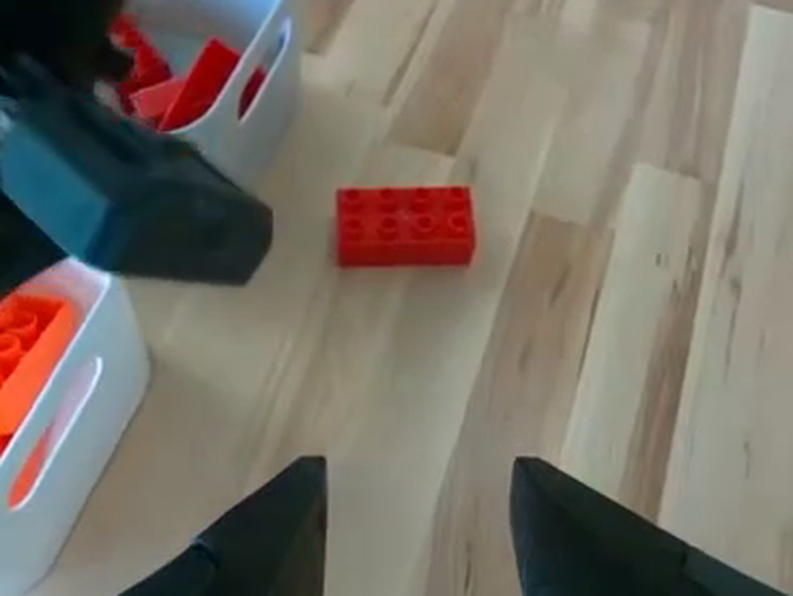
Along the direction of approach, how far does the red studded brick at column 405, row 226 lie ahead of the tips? ~8.8 in
